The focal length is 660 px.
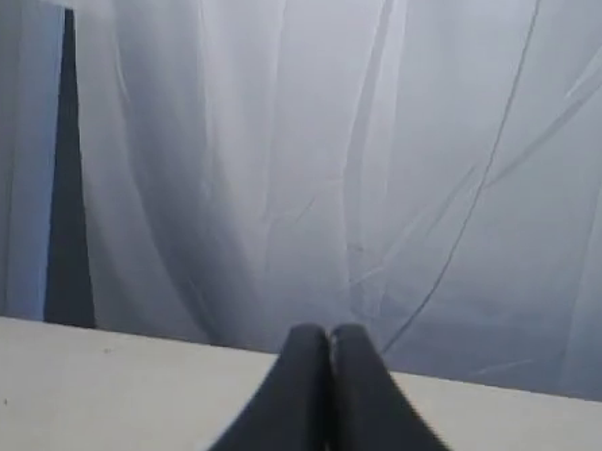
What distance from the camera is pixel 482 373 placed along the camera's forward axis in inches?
33.73

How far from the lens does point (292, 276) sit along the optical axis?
0.85m

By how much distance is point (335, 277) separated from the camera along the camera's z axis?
0.84m

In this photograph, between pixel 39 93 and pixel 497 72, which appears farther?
pixel 39 93

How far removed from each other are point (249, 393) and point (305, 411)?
0.56 m

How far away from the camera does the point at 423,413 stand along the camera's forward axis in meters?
0.65

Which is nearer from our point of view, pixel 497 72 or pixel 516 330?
pixel 497 72

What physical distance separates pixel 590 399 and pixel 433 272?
0.26 metres

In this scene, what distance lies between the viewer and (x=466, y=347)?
0.85m

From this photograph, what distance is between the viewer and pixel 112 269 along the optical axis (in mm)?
916

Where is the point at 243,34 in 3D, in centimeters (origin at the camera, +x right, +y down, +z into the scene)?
(-6.7, -22.5, 77.5)

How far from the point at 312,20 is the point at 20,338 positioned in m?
0.46

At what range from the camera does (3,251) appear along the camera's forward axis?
96.8 centimetres

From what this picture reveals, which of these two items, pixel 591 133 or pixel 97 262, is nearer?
pixel 591 133

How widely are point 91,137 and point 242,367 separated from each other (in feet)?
1.25

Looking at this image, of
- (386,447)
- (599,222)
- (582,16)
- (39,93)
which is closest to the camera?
(386,447)

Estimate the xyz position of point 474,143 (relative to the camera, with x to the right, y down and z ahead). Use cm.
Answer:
(20.5, -9.6, 77.5)

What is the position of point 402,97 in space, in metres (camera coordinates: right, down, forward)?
(0.119, -0.149, 0.768)

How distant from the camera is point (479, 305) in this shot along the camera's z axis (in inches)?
32.71

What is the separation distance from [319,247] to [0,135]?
45.8 centimetres

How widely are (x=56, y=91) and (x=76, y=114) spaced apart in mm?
39

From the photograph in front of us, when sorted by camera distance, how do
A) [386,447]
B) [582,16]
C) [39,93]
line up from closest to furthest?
[386,447], [582,16], [39,93]

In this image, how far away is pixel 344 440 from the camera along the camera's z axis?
88 mm
